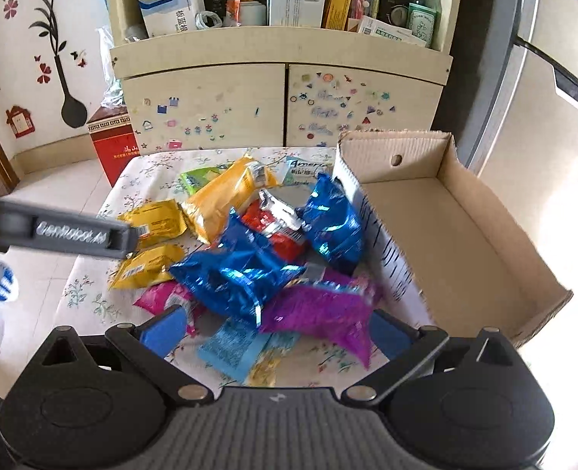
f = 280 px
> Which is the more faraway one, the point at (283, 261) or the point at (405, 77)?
The point at (405, 77)
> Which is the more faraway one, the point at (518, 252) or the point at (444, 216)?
The point at (444, 216)
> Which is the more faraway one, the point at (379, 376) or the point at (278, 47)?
The point at (278, 47)
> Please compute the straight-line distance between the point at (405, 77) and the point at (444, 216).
23.0 cm
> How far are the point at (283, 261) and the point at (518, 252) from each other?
29.6 cm
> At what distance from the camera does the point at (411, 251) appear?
31.1 cm
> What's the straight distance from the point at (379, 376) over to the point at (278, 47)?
41.4 cm
